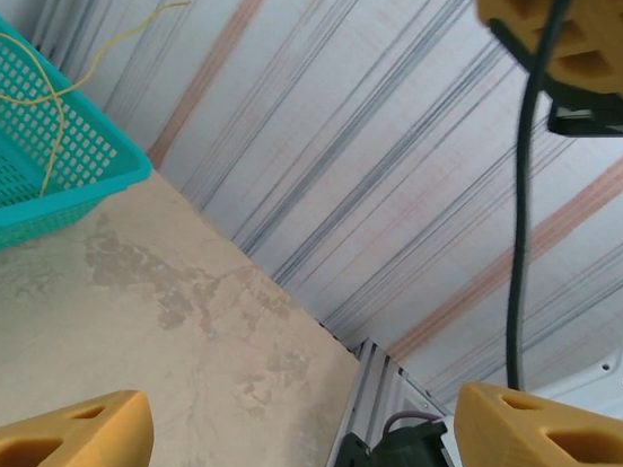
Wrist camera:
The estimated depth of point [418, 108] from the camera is 61.2 cm.
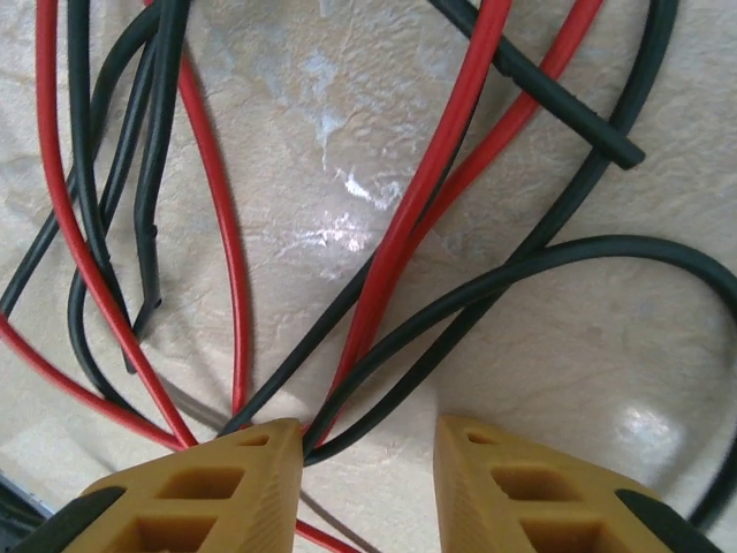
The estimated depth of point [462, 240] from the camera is 7.8 cm.
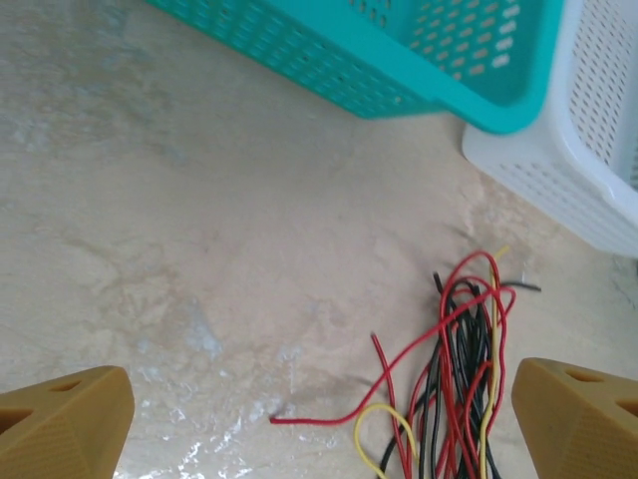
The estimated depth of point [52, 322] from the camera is 18.5 cm.
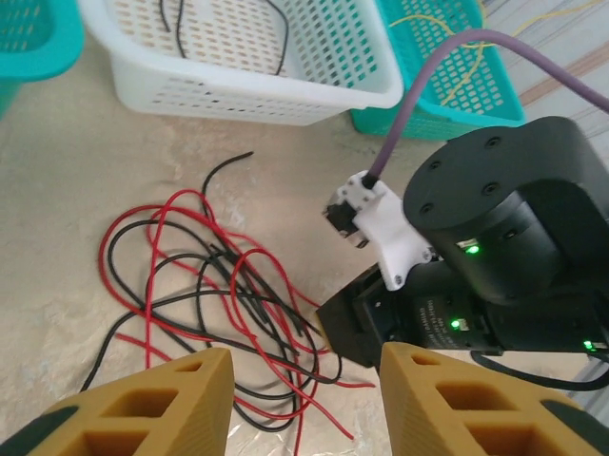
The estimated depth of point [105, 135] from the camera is 28.2 cm.
